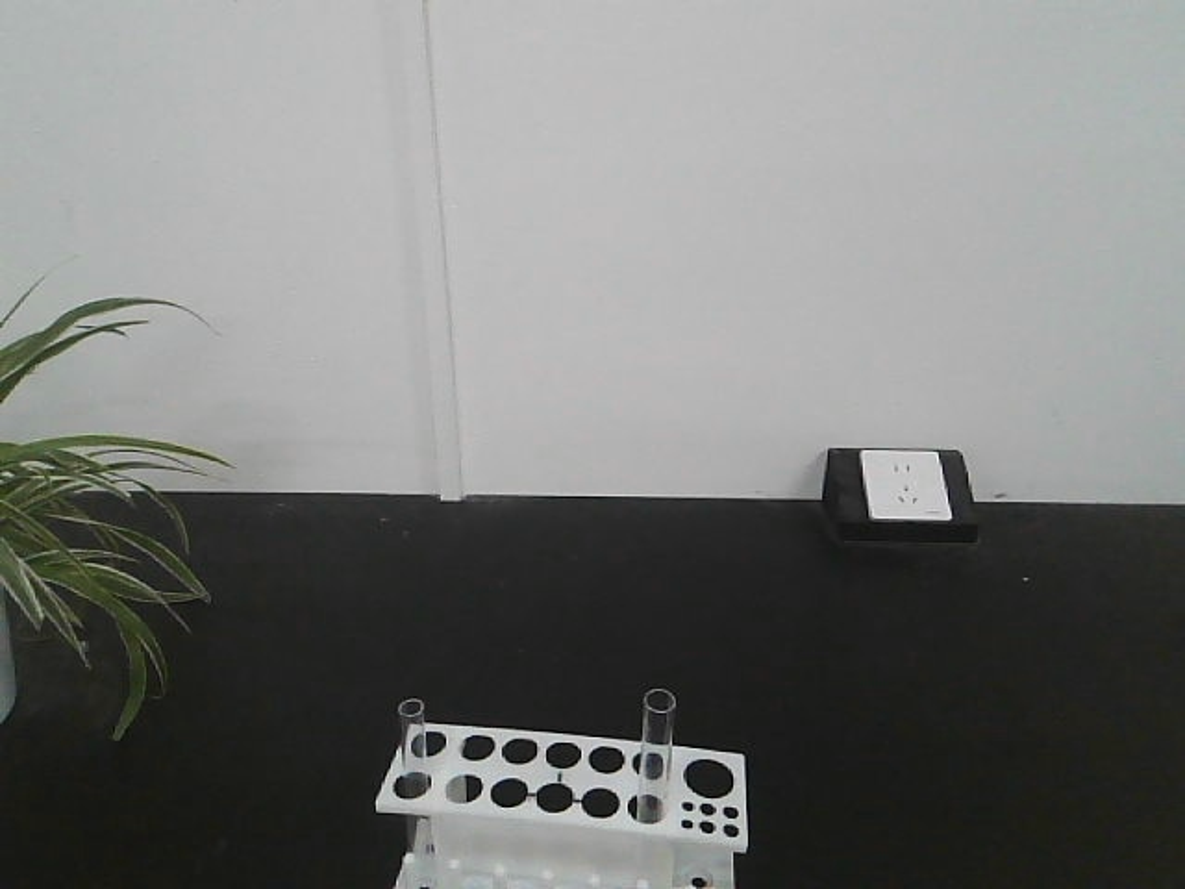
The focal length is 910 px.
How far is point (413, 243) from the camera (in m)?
0.950
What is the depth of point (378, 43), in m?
0.877
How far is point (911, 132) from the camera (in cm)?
90.0
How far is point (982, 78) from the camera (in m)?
0.875
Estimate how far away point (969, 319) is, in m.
0.975
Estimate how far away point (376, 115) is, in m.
0.903
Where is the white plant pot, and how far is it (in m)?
(6, 604), 0.705 m
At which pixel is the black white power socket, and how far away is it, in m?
(873, 495), 0.987 m
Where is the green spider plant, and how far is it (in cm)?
(74, 508), 80.4 cm
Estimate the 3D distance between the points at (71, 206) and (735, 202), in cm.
68.8
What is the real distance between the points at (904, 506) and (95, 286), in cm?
90.6
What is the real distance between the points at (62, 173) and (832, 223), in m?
0.794
